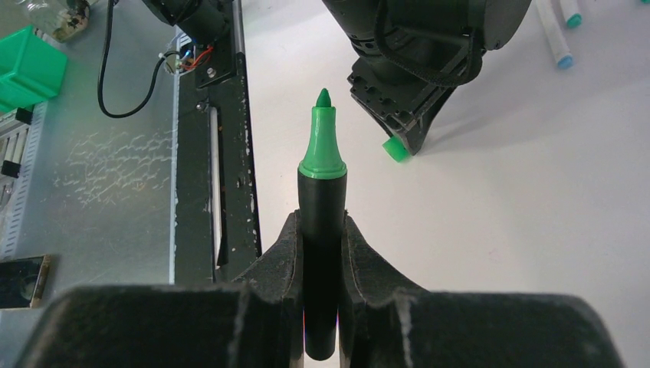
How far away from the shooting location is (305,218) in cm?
10.9

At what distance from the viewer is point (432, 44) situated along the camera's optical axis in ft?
0.77

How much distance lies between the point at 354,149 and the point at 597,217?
23.2 centimetres

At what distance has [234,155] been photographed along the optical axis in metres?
0.44

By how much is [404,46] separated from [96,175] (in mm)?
533

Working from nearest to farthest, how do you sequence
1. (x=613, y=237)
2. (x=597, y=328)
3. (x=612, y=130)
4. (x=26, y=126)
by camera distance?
1. (x=597, y=328)
2. (x=613, y=237)
3. (x=612, y=130)
4. (x=26, y=126)

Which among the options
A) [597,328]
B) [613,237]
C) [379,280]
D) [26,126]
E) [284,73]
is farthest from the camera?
[26,126]

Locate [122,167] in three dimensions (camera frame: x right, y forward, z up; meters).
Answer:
(-0.322, 0.515, 0.026)

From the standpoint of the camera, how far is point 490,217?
303mm

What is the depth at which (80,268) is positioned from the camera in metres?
0.47

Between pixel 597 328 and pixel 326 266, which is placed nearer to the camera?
pixel 597 328

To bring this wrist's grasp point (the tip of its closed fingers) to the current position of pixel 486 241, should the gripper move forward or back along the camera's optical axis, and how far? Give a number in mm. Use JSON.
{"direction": "forward", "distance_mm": 149}

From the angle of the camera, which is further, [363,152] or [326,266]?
[363,152]

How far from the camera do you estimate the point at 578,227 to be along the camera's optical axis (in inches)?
10.86

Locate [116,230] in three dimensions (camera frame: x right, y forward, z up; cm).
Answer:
(-30.5, 47.3, -6.7)

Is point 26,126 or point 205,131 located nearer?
point 205,131

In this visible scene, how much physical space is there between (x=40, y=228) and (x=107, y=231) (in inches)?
6.54

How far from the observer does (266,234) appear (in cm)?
38.4

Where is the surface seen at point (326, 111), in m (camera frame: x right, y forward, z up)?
(0.000, 0.104, 0.023)

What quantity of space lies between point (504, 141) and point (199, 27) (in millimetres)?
444

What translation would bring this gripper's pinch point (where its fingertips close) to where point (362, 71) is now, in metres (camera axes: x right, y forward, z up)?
(0.032, 0.134, 0.113)

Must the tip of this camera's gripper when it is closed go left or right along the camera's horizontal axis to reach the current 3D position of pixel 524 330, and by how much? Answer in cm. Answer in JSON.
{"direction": "right", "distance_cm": 2.1}

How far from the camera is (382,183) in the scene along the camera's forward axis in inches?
13.89

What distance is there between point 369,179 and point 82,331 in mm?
336

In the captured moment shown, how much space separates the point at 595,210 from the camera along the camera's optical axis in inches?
10.83

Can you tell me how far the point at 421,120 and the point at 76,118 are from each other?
2.102 feet

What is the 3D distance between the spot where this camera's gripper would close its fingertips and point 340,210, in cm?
4.2
